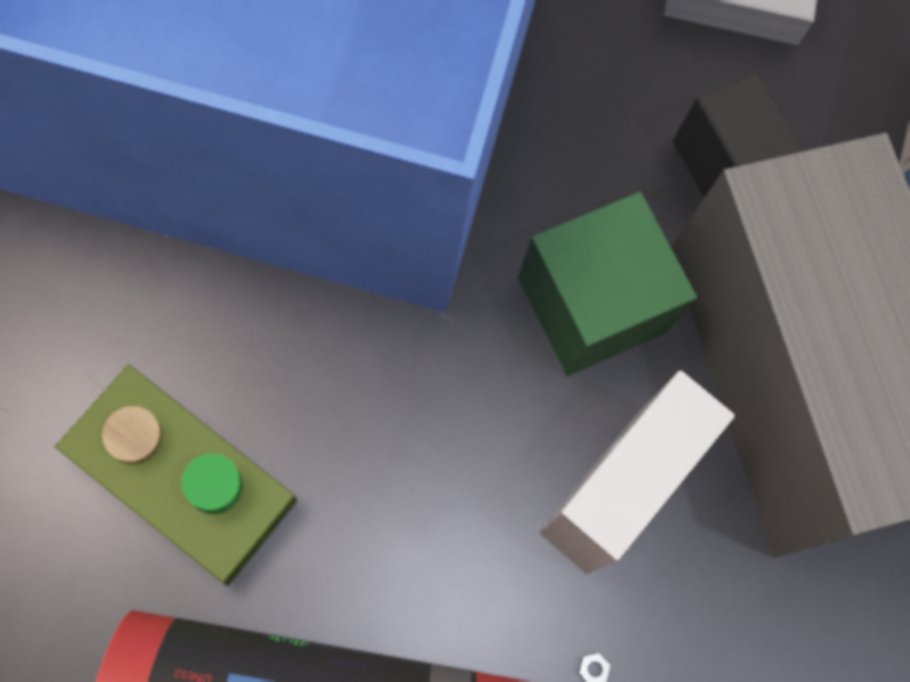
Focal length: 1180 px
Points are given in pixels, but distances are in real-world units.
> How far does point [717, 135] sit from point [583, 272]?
3.2 inches
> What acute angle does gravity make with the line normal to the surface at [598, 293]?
0 deg
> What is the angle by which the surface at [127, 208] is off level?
90 deg
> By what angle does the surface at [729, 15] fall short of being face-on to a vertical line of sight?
90 deg
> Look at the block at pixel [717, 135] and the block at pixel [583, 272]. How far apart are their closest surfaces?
1.6 inches
